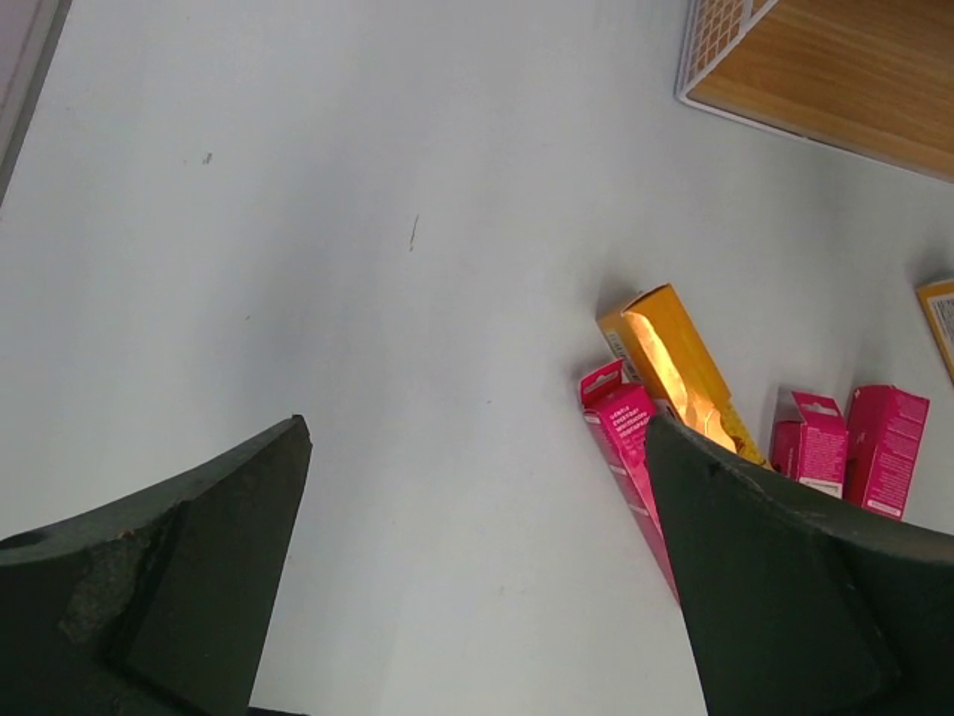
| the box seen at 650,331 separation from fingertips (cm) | 24.0 |
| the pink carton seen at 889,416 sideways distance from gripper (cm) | 28.9 to the right |
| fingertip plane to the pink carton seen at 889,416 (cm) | 14.6 |
